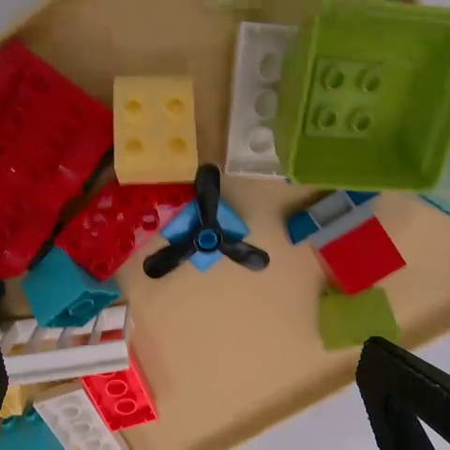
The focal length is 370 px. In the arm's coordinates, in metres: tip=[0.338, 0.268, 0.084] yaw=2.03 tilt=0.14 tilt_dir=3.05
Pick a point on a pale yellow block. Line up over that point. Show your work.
Pale yellow block: at (155, 129)
Spot straight below the gripper: (169, 243)
Offset right in the image: about -0.005 m
Offset up in the image: about 0.053 m
Image right, in the arm's axes = (cos(yaw), sin(yaw)) = (cos(2.03), sin(2.03)) = (-0.443, 0.896)
Image up, in the arm's axes = (-sin(yaw), cos(yaw)) = (-0.896, -0.443)
Move = offset right * image right + offset up * image up = -0.005 * (-0.443, 0.896) + 0.053 * (-0.896, -0.443) = (-0.045, -0.028) m
New position = tip + move = (0.338, 0.268) + (-0.045, -0.028) = (0.293, 0.240) m
Length of the move = sqrt((-0.045)^2 + (-0.028)^2) = 0.053 m
Lined up before the move (within 0.02 m)? 0.053 >= 0.02, so no
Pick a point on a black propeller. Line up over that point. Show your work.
Black propeller: at (207, 235)
Spot straight below the gripper: (169, 243)
Offset right in the image: about 0.017 m
Offset up in the image: about 0.004 m
Image right, in the arm's axes = (cos(yaw), sin(yaw)) = (cos(2.03), sin(2.03)) = (-0.443, 0.896)
Image up, in the arm's axes = (-sin(yaw), cos(yaw)) = (-0.896, -0.443)
Move = offset right * image right + offset up * image up = 0.017 * (-0.443, 0.896) + 0.004 * (-0.896, -0.443) = (-0.011, 0.013) m
New position = tip + move = (0.338, 0.268) + (-0.011, 0.013) = (0.327, 0.281) m
Length of the move = sqrt((-0.011)^2 + 0.013^2) = 0.017 m
Lined up before the move (within 0.02 m)? 0.017 < 0.02, so yes
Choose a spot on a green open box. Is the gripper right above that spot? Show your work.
Green open box: at (444, 104)
Spot straight below the gripper: (169, 243)
Offset right in the image: about 0.105 m
Offset up in the image: about 0.062 m
Image right, in the arm's axes = (cos(yaw), sin(yaw)) = (cos(2.03), sin(2.03)) = (-0.443, 0.896)
Image up, in the arm's axes = (-sin(yaw), cos(yaw)) = (-0.896, -0.443)
Move = offset right * image right + offset up * image up = 0.105 * (-0.443, 0.896) + 0.062 * (-0.896, -0.443) = (-0.102, 0.067) m
New position = tip + move = (0.338, 0.268) + (-0.102, 0.067) = (0.236, 0.335) m
Length of the move = sqrt((-0.102)^2 + 0.067^2) = 0.122 m
Lined up (within 0.02 m)? 0.122 >= 0.02, so no
